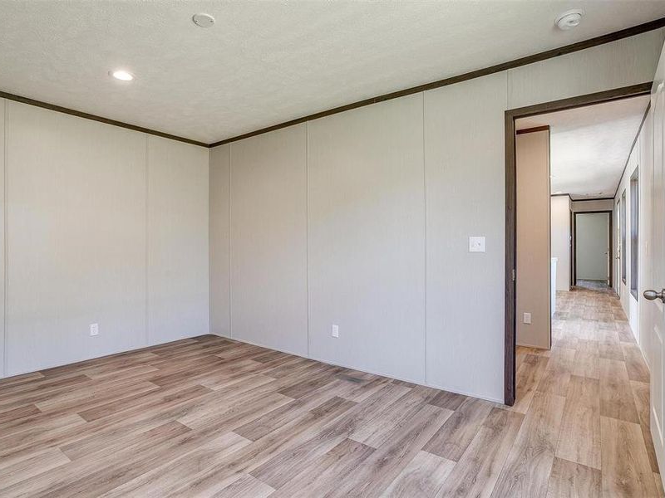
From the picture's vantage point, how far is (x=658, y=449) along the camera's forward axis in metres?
1.96

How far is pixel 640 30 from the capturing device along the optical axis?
2315mm

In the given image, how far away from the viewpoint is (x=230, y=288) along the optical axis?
479 centimetres

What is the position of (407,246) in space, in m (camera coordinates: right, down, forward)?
(0.65, -0.02, 3.26)

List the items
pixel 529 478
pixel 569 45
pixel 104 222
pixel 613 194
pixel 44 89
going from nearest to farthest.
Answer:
pixel 529 478
pixel 569 45
pixel 44 89
pixel 104 222
pixel 613 194

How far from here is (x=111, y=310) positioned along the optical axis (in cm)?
403

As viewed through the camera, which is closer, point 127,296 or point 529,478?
point 529,478

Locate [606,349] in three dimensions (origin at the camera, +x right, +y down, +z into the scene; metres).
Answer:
(3.17, 1.17, 4.39)

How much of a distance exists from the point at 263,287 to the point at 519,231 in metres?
3.14

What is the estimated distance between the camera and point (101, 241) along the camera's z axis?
3.95 meters

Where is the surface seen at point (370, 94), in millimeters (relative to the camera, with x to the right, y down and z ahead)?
(338, -1396, 3356)

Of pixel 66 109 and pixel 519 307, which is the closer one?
pixel 66 109

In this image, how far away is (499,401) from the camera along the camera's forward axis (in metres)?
2.85

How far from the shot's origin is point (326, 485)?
1.90 m

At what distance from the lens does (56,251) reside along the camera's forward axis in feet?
11.9

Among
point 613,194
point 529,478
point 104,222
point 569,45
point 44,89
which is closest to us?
point 529,478

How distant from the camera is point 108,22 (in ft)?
7.30

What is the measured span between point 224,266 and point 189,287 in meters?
0.52

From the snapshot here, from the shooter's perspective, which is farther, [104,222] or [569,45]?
[104,222]

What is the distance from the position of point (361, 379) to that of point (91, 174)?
347cm

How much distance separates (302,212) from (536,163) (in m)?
2.78

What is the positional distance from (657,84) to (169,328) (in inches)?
195

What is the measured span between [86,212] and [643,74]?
4.81 metres
